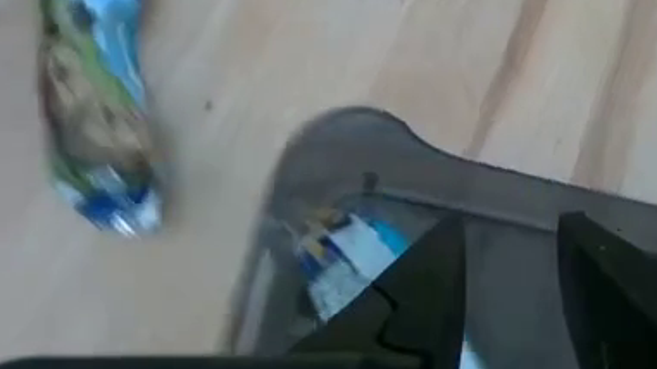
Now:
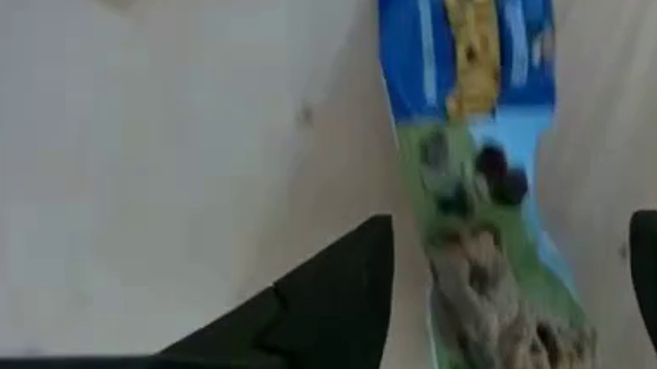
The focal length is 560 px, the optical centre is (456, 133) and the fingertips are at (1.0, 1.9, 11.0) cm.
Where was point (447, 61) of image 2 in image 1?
out of view
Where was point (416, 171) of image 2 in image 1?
[33, 16]
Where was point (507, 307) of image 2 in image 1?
[79, 92]
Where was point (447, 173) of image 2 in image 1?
[50, 12]
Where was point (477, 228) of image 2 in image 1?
[62, 42]
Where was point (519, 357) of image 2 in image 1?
[85, 127]
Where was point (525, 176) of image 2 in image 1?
[95, 15]
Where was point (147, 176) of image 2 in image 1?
out of view
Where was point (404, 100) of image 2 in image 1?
out of view
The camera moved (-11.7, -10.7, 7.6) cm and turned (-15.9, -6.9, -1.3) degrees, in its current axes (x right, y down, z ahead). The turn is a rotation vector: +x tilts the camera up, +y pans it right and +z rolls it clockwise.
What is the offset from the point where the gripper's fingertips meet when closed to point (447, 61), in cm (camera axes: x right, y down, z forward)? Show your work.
Match in image 1: out of view, so can't triangulate
Estimated depth: about 11.6 cm
Right of the camera = (x - centre x) * depth / focal length = (447 - 456) * 11.6 / 560 = -0.2 cm
Down from the camera = (y - centre y) * depth / focal length = (61 - 133) * 11.6 / 560 = -1.5 cm
Offset = (right, down, depth) - fingertips = (-0.2, -1.5, 11.6) - (1.0, 1.9, 11.0) = (-1.2, -3.4, 0.6) cm
Would closing now pinch that exact spot? no
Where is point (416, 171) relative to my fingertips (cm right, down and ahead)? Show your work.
Match in image 1: (33, 16)
Lens distortion: small
Corrected for the turn = (33, 16) rotated by (15.9, 6.9, 1.3) degrees = (99, -153)
Disparity in y = -153 - 171 = -324 px
Pixels from centre = -153 - 133 = -286 px
Depth = (focal length * move down - pixels from centre * move ahead) / disparity = (560 * (-10.7) - (-286) * 7.6) / (-324) = (-5992 - (-2173.6)) / (-324) = -3818.4 / (-324) = 11.8 cm
Right of the camera = (x - centre x) * depth / focal length = (416 - 456) * 11.8 / 560 = -0.8 cm
Down from the camera = (y - centre y) * depth / focal length = (171 - 133) * 11.8 / 560 = 0.8 cm
Offset = (right, down, depth) - fingertips = (-0.8, 0.8, 11.8) - (1.0, 1.9, 11.0) = (-1.8, -1.1, 0.8) cm
Would closing now pinch that exact spot? maybe
